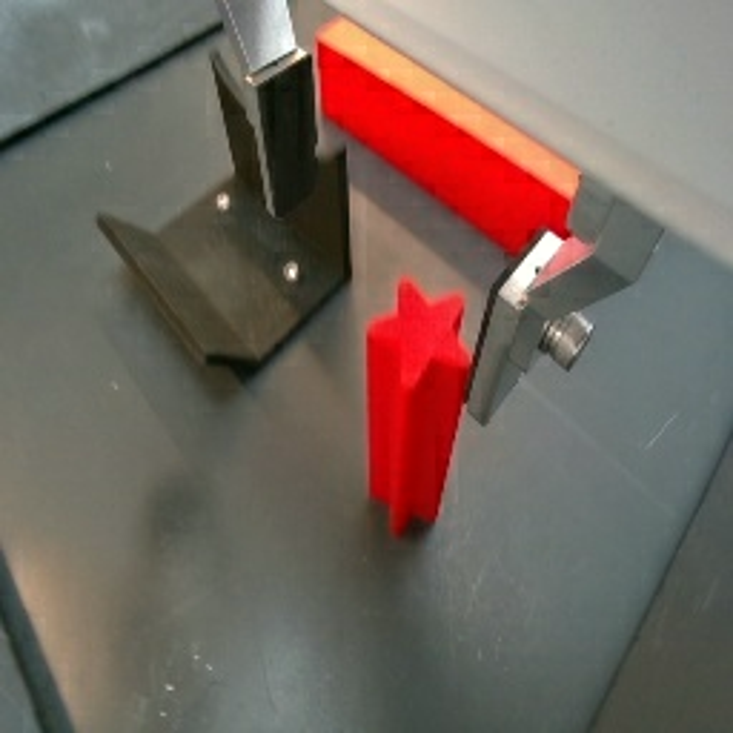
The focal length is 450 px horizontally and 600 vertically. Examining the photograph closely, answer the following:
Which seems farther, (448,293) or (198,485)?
(448,293)

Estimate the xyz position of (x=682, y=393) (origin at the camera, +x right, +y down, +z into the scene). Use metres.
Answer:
(0.183, 0.012, 0.249)

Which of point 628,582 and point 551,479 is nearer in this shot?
point 628,582

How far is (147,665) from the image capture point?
0.20 metres

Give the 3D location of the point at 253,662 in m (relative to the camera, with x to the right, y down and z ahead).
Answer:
(-0.046, 0.098, 0.196)

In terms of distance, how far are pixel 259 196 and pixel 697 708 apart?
311mm

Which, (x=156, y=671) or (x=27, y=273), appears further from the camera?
(x=27, y=273)

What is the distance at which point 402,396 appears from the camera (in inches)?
5.54

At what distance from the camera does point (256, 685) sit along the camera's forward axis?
0.19 meters

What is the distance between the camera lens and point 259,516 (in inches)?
8.86

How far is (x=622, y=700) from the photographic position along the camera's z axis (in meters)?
0.18

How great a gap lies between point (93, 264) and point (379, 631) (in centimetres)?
26.4

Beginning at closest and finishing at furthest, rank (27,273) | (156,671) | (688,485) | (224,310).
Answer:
(156,671) < (688,485) < (224,310) < (27,273)

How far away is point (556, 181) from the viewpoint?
0.26 meters

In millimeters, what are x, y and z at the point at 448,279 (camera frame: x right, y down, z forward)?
(59, -43, 292)

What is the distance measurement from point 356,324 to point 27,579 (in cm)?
19.7

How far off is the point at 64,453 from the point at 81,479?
0.02 meters

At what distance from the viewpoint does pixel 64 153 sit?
1.204 ft

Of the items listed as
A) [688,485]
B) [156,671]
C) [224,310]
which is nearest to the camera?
[156,671]

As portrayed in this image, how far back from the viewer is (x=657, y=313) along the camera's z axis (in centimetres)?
27.4

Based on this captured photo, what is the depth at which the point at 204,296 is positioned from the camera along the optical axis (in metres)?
0.28

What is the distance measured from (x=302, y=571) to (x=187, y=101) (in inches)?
13.12

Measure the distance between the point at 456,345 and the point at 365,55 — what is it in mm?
245
